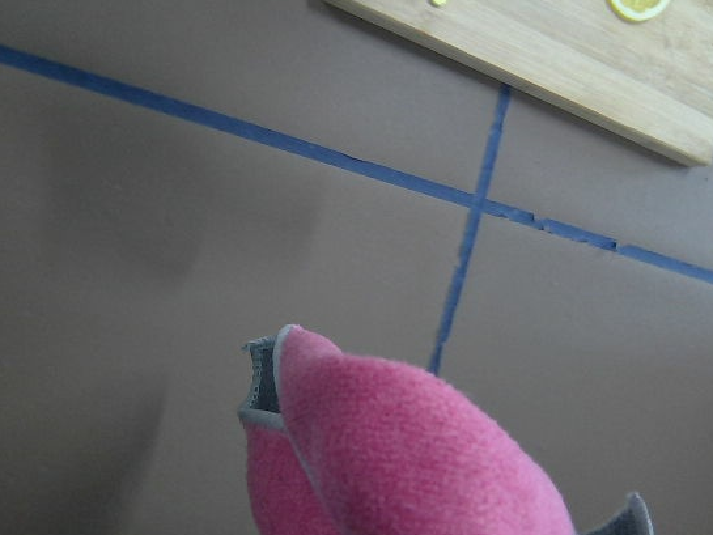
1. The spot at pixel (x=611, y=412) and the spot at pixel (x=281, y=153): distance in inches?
13.1in
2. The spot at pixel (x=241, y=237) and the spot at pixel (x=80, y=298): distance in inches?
3.9in
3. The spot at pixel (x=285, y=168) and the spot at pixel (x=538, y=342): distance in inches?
9.0in
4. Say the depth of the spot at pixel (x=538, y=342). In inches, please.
18.1in
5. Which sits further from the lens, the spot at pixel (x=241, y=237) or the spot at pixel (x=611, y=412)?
The spot at pixel (x=611, y=412)
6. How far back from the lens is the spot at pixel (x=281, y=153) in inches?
15.1in
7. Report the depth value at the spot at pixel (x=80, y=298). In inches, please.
13.8in
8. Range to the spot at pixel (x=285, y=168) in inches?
15.2in
